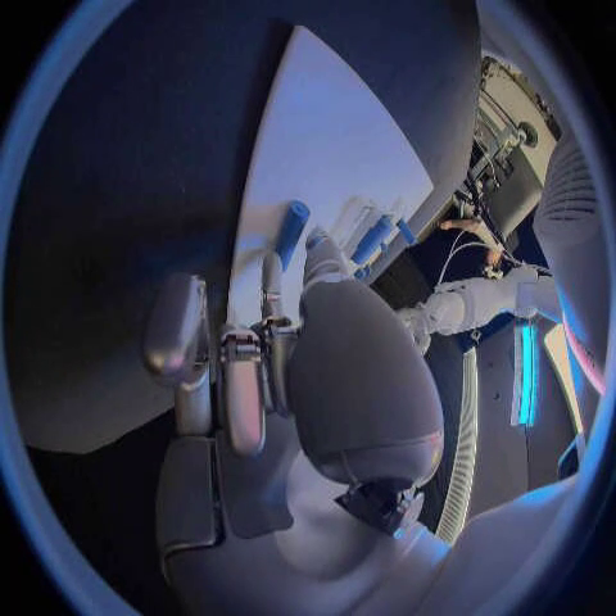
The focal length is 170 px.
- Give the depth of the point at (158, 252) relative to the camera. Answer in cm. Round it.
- roughly 8 centimeters
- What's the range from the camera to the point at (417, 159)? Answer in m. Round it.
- roughly 0.16 meters
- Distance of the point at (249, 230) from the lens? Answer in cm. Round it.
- roughly 11 centimeters
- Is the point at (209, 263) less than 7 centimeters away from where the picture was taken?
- no
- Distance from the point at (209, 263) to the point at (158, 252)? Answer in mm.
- roughly 38 millimeters
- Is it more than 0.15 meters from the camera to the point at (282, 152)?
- no
